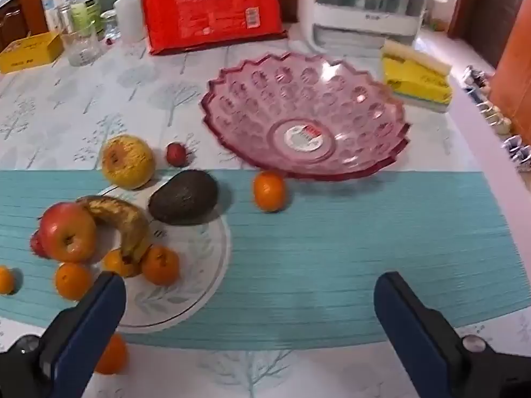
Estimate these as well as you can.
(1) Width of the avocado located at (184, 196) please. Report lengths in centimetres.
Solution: 7.8 centimetres.
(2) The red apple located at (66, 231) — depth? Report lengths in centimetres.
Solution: 30.5 centimetres.
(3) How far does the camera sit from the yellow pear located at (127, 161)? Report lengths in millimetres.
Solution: 374 millimetres.
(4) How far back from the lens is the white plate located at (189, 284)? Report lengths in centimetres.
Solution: 32.8 centimetres.
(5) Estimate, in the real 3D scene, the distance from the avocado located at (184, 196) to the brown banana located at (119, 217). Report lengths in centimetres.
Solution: 7.7 centimetres.
